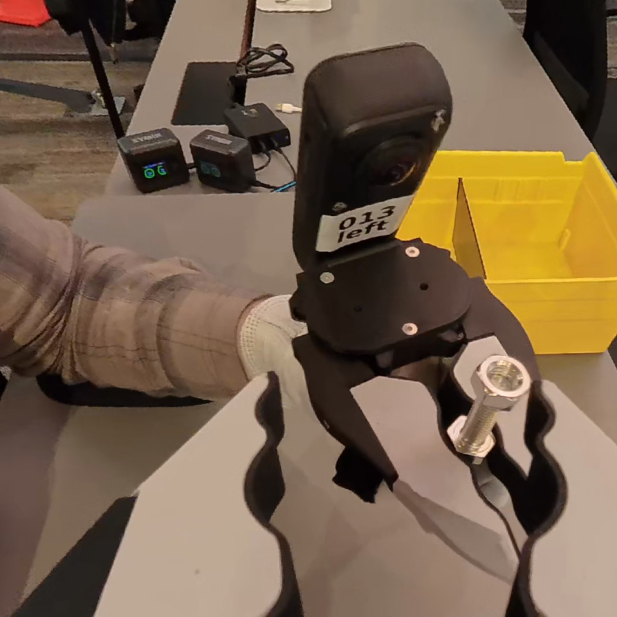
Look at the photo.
So how far is the spot at pixel (80, 142) from the spot at pixel (598, 136)? (Unit: centimetres) Roughly is fine.
roughly 203 centimeters
the depth at the spot at pixel (80, 142)? (Unit: centimetres) Roughly is fine.
roughly 255 centimeters
How far into the scene is the spot at pixel (325, 473), counting from the camera? (Unit: centimetres) Roughly is fine.
roughly 42 centimeters
